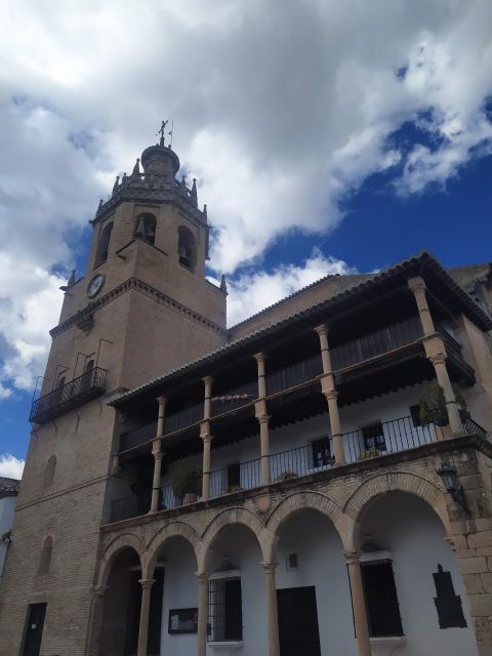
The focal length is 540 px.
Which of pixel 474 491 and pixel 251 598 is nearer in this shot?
pixel 474 491

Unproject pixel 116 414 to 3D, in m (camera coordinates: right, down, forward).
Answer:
(-4.54, 3.03, 18.84)

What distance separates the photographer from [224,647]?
14211 millimetres

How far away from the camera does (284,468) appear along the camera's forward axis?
15352 millimetres

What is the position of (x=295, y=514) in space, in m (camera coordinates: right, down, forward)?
(1.16, 4.36, 12.62)

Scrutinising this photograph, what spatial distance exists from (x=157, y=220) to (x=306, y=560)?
55.2 ft

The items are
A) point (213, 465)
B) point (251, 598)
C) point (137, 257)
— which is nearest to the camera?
point (251, 598)

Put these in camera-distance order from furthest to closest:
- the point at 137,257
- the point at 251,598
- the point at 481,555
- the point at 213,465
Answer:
the point at 137,257
the point at 213,465
the point at 251,598
the point at 481,555

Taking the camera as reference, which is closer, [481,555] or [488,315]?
[481,555]

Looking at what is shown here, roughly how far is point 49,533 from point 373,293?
46.0ft

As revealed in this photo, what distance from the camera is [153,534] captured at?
50.9 feet

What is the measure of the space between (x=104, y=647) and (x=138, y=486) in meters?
4.75

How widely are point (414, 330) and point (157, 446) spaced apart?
8735 mm

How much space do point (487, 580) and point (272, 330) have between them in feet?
25.5

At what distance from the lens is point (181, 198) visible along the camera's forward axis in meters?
26.4

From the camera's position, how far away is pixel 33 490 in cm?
2066

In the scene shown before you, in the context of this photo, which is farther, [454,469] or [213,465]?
[213,465]

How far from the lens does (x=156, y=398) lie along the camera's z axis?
17938 millimetres

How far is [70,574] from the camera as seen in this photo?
1727 cm

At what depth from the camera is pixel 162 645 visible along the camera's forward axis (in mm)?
16016

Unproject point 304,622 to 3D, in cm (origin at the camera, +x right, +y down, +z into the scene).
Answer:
(144, 721, 1317)

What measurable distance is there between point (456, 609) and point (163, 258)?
17.4 meters

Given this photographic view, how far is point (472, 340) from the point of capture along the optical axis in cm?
1348
